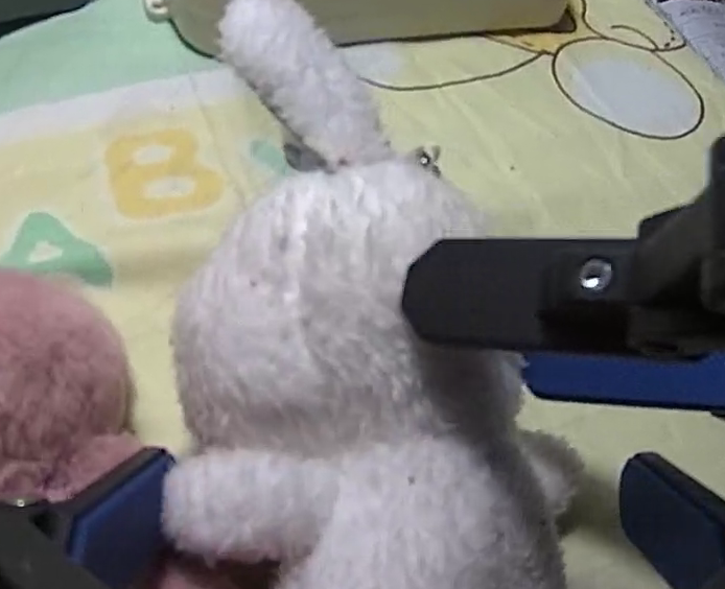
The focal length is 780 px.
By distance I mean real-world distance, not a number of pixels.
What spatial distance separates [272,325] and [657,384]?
0.269 feet

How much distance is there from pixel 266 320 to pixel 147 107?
6.13 inches

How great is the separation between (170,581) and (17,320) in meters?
0.064

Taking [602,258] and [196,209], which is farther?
[196,209]

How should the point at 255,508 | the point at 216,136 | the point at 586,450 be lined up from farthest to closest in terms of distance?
the point at 216,136 > the point at 586,450 > the point at 255,508

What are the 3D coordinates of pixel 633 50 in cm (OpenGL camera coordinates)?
(12.1, 10.9, -32.2)

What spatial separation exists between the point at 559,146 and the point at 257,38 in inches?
5.80

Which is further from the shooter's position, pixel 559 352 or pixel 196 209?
pixel 196 209

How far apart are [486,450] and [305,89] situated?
3.30 inches

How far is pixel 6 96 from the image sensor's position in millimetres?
261

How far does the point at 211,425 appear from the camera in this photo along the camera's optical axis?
0.145 metres

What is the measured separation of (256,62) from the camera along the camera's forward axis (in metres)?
0.165

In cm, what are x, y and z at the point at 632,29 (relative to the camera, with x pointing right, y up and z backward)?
(12.5, 12.3, -33.2)

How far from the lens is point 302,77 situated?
6.43 inches

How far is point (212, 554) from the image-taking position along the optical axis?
0.132 metres

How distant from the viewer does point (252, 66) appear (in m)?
0.166

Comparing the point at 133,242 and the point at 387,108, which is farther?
the point at 387,108

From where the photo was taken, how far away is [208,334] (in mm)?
144

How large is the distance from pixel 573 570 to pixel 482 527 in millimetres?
63

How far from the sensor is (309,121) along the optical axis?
16.1cm

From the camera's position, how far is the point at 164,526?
0.134m

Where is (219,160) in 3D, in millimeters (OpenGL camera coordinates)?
(-48, 44, -253)

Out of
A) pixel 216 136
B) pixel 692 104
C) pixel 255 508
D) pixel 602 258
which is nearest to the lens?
pixel 602 258
